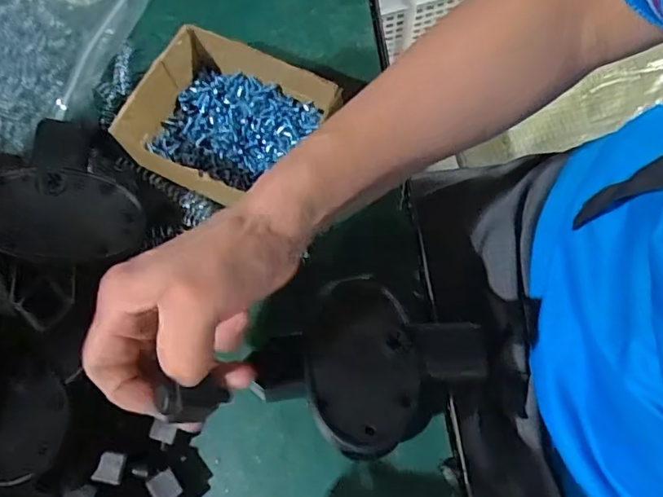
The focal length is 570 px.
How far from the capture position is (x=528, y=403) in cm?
41.9

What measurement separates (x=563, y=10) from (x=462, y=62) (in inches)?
2.27

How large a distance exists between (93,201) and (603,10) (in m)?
0.31

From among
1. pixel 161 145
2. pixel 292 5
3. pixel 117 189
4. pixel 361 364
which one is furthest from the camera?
pixel 292 5

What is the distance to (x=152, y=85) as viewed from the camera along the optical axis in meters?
0.38

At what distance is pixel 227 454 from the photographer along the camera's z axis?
1.153ft

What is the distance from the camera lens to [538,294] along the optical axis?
430 mm

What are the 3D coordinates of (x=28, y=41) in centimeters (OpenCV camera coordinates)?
(-21.7, -14.8, 40.6)

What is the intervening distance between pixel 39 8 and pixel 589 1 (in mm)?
361

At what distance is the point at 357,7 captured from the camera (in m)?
0.45

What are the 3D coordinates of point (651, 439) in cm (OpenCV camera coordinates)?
(17.6, 10.6, 31.4)

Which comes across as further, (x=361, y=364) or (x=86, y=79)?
(x=86, y=79)

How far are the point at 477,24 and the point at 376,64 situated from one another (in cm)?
14.3

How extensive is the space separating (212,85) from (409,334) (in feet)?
0.75

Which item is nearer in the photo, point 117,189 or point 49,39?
point 117,189

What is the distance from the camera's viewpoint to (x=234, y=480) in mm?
347

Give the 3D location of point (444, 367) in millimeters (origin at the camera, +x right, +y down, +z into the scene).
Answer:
(66, 70, 334)

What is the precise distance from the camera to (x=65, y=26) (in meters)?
0.41

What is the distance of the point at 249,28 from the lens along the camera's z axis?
0.43 meters

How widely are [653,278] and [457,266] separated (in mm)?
173

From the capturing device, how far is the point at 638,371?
0.31m

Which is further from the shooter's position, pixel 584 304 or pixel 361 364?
pixel 584 304

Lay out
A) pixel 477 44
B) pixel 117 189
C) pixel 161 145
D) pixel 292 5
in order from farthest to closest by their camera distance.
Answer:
pixel 292 5, pixel 161 145, pixel 117 189, pixel 477 44
